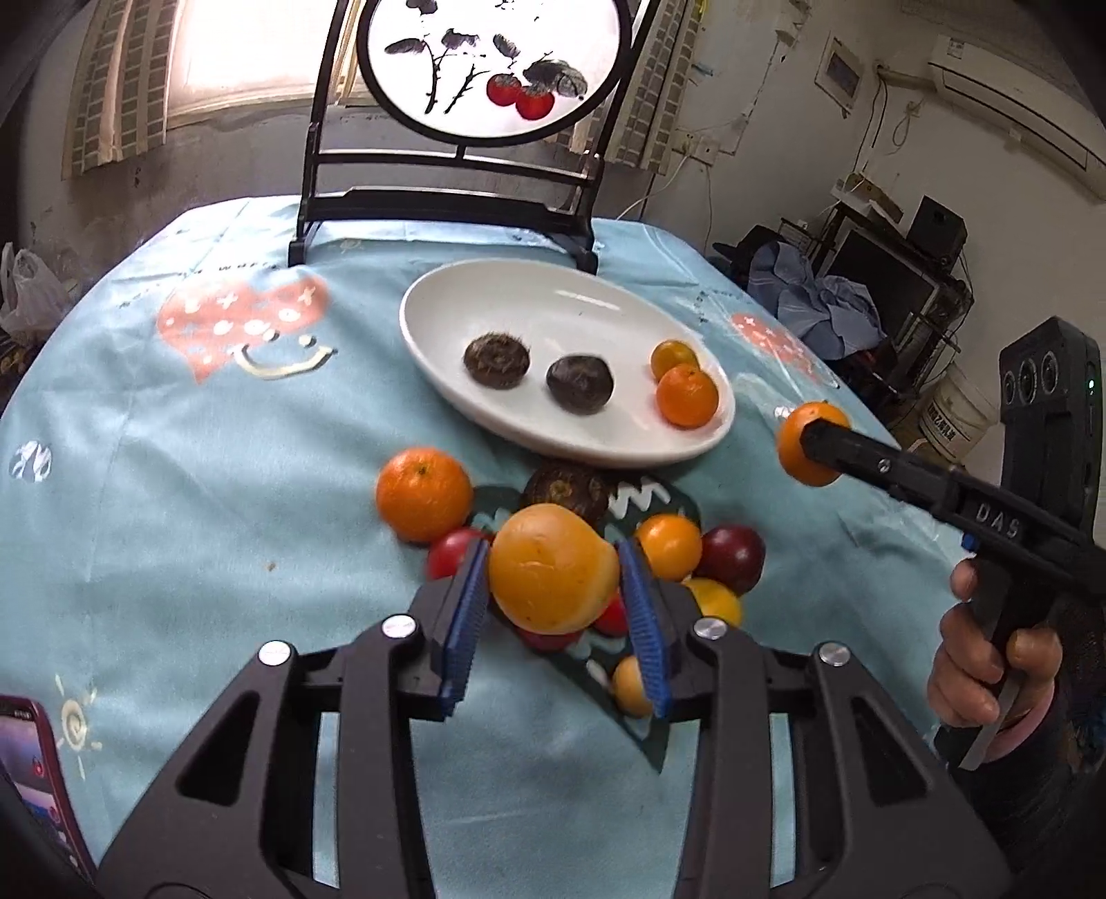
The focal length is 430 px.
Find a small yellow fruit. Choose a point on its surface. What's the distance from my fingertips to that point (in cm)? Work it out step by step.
Where the fingertips would meet: pixel (552, 549), depth ≈ 13.1 cm
Small yellow fruit: pixel (672, 356), depth ≈ 31.9 cm
Ahead = object depth − fingertip depth = 31.9 − 13.1 = 18.8 cm
Right of the fingertips ≈ 9.4 cm
Down from the fingertips ≈ -9.9 cm
Distance = √(ahead² + right² + down²) = √(18.8² + 9.4² + (-9.9)²) = 23.2 cm
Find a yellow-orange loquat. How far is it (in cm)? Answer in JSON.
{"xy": [553, 577], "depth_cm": 10.5}
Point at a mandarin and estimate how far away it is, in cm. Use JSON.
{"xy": [686, 395], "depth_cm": 28.0}
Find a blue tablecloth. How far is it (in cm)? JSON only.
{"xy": [207, 484], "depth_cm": 16.4}
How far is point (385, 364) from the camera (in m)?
0.270
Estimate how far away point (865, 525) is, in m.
0.273
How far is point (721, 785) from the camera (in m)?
0.040
